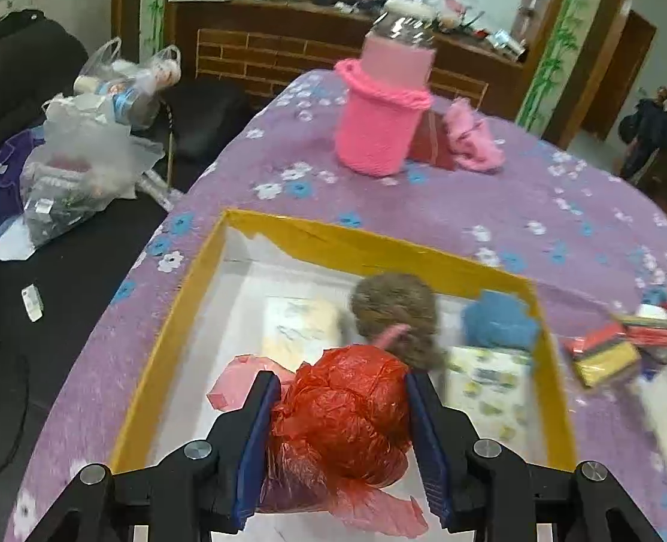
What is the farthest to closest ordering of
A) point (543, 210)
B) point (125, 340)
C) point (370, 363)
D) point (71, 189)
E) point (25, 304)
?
1. point (71, 189)
2. point (25, 304)
3. point (543, 210)
4. point (125, 340)
5. point (370, 363)

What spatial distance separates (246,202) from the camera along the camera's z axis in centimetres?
31.7

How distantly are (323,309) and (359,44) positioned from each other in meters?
1.03

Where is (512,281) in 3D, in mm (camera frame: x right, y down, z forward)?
(139, 7, 263)

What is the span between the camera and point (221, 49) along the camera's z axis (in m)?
1.03

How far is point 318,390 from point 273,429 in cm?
1.8

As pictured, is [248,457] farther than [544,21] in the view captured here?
No

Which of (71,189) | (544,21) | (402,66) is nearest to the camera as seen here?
(402,66)

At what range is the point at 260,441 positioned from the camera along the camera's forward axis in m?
0.09

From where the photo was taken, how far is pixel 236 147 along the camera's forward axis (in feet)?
1.25

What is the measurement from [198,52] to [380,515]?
1.35 metres

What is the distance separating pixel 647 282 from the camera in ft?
1.26

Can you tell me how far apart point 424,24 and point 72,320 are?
695mm

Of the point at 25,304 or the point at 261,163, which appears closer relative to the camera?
the point at 261,163

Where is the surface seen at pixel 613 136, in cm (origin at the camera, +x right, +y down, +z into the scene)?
(310.0, -153.4, 302.5)

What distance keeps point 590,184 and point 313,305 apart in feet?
2.03

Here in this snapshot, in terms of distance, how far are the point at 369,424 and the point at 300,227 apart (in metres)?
0.18

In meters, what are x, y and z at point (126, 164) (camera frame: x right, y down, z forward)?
(-0.492, -0.255, 0.752)

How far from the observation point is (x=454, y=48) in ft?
3.09

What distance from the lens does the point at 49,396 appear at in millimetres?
437

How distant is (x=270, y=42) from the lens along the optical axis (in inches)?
39.34

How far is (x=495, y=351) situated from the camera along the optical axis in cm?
20.9

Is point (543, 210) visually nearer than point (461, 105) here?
Yes
